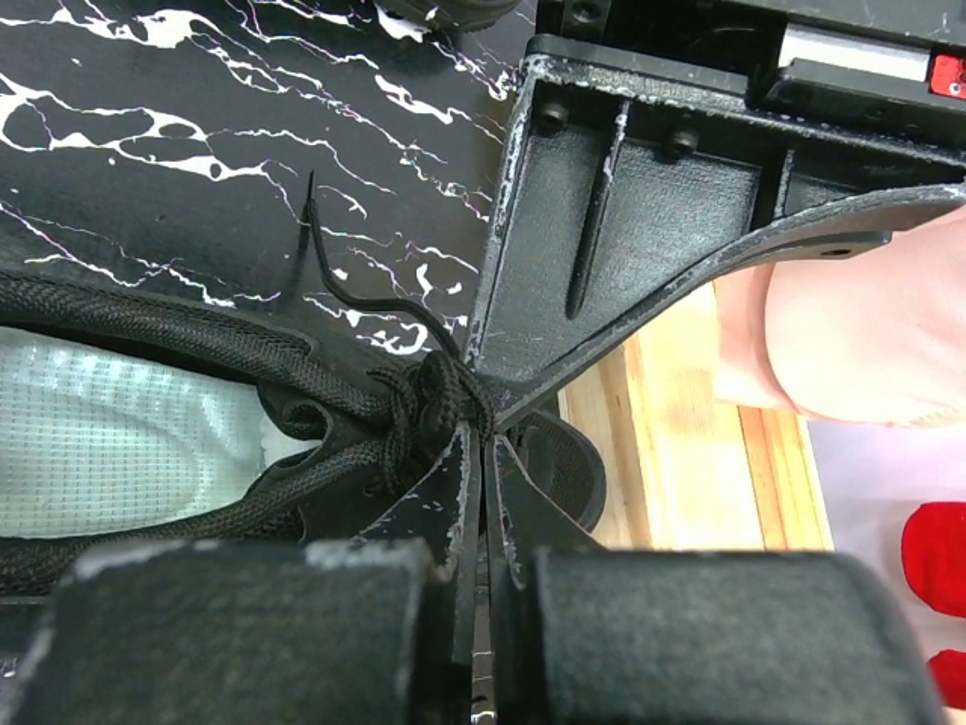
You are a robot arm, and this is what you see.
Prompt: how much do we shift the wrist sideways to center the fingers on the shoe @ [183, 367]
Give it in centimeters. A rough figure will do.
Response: left by 9 cm

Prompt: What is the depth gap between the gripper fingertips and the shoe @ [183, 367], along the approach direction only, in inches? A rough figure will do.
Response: about 1 in

